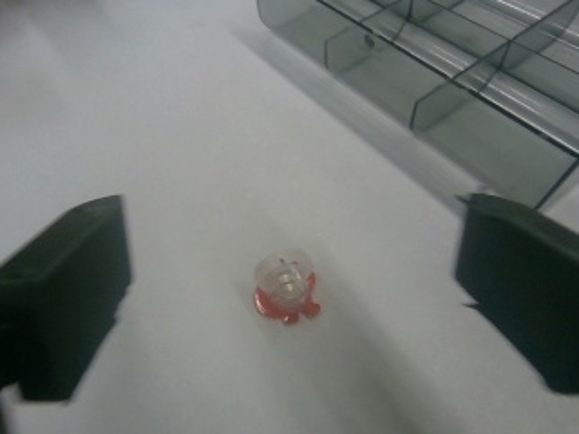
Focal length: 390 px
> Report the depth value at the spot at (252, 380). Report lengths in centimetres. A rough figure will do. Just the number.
14
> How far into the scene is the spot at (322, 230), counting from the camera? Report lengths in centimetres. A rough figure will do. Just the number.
17
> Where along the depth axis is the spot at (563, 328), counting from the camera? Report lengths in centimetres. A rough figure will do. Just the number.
7
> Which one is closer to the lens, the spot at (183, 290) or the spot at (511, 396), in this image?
spot at (511, 396)
